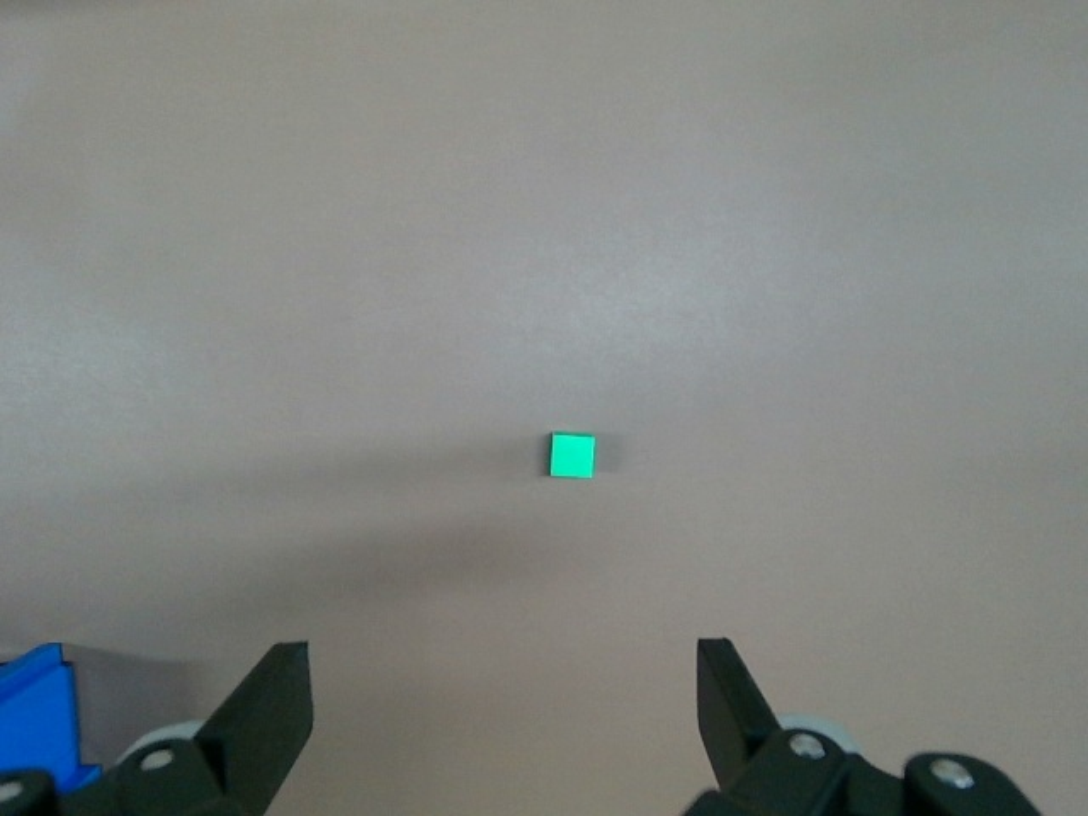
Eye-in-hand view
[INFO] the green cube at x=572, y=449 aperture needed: 0.036m
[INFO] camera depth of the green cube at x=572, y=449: 0.561m
